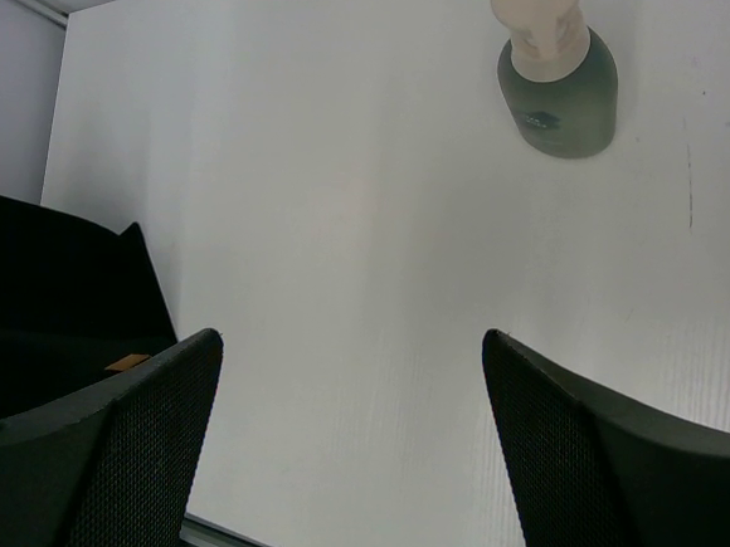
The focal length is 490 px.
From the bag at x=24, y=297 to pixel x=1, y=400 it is 10.8 cm.
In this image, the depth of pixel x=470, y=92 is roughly 48.7 cm.
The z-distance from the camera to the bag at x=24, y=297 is 52.0 cm.
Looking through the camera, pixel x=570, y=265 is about 43.1 cm away.
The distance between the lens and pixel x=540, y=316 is 43.8 cm.
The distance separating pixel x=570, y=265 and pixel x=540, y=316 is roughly 5.1 cm.
